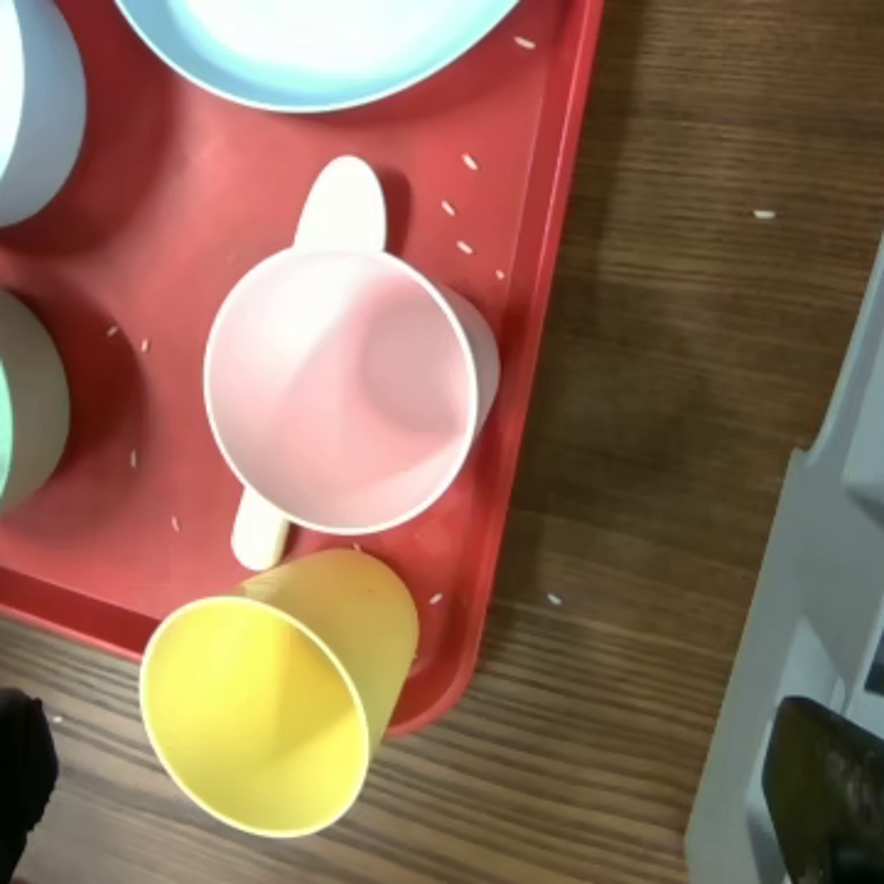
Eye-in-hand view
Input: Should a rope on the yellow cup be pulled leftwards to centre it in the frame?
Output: No.
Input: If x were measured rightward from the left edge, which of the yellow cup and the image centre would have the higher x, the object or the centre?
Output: The centre.
